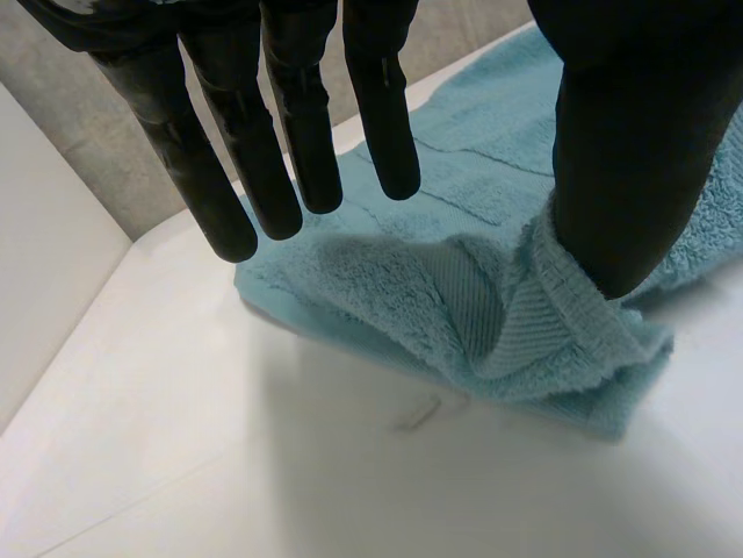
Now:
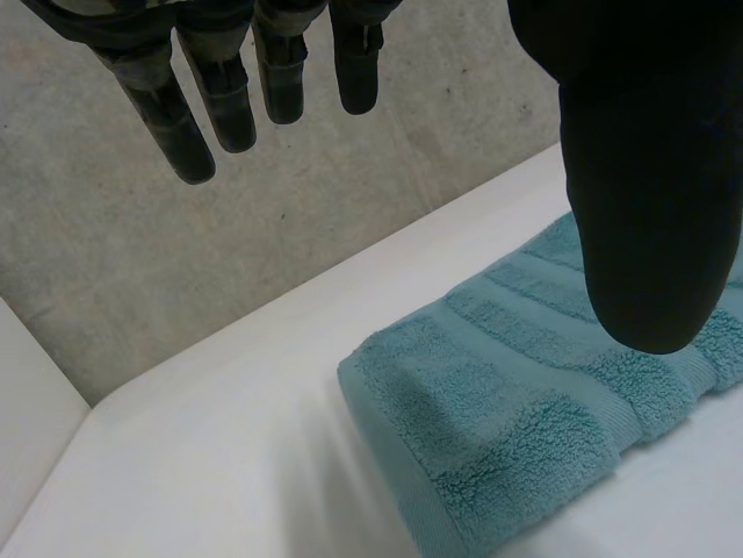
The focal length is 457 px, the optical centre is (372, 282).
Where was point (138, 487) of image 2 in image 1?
[183, 287]
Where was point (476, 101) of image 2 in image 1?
out of view
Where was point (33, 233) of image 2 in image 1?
[57, 56]
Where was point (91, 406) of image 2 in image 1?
[132, 240]
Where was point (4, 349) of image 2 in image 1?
[45, 173]
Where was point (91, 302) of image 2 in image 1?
[123, 137]
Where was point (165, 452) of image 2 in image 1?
[206, 262]
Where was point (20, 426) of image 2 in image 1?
[70, 243]
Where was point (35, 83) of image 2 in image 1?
out of view
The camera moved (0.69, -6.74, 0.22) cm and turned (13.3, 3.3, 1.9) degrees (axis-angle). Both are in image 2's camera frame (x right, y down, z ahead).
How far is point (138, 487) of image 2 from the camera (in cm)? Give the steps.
In image 1: (183, 287)
Lens distortion: small
With the camera's turn undone = (183, 287) rotated by (-13.3, -3.3, -1.9) degrees = (147, 404)
Parallax in y = 404 - 487 = -83 px
Pixels from centre = 404 - 282 = 122 px
Depth = (focal length × move down - pixels from centre × move ahead) / parallax = (457 × (-6.74) - 122 × 0.22) / (-83) = (-3080.18 - 26.84) / (-83) = -3107.02 / (-83) = 37.4 cm
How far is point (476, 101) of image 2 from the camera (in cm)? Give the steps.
In image 1: out of view, so can't triangulate
Estimated depth ≈ 70.3 cm
